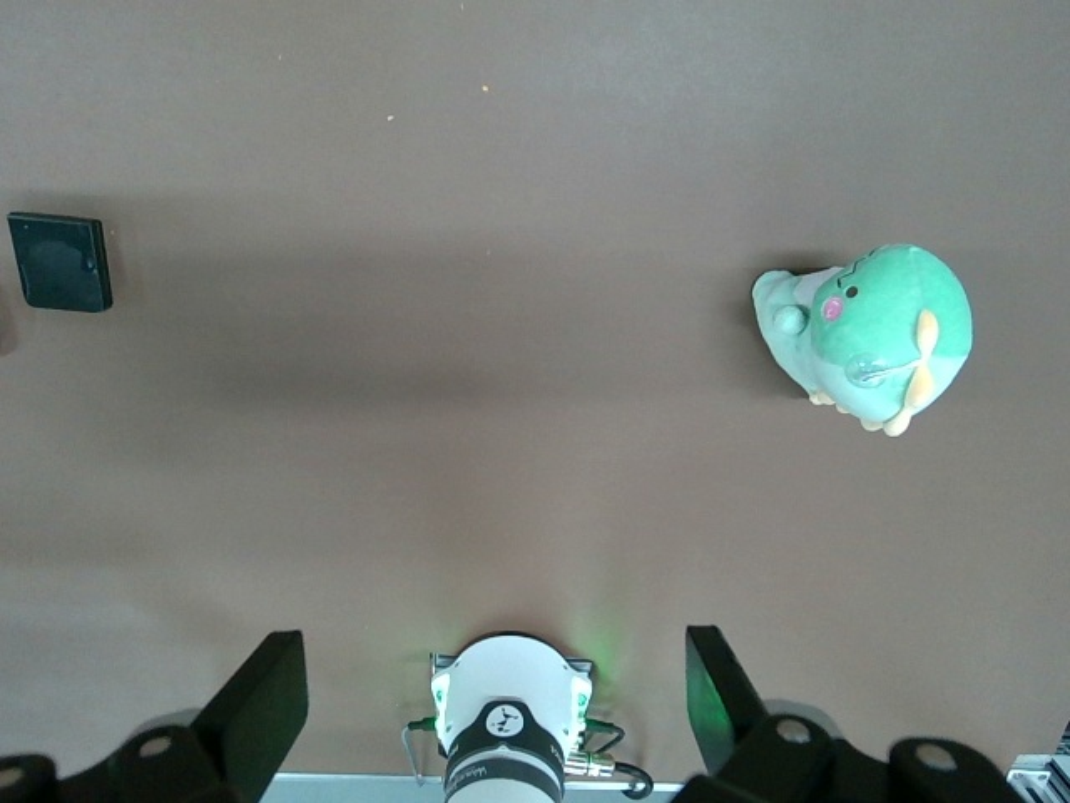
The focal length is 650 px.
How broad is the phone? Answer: The span of the phone from edge to edge is 3.2 inches.
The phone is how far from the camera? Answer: From the viewpoint of this photo, the phone is 22.6 inches away.
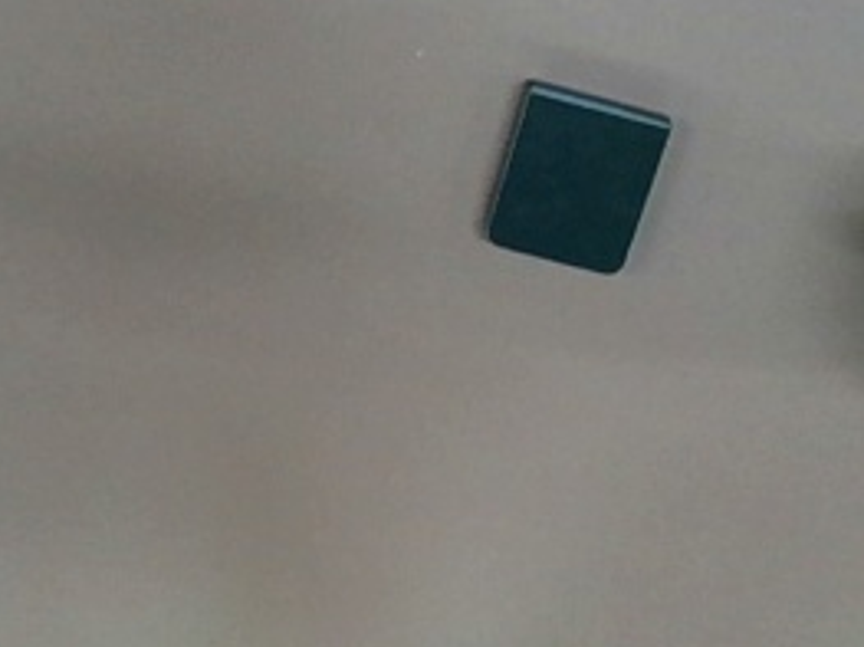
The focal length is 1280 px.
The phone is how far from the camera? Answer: From the viewpoint of this photo, the phone is 24.7 inches away.
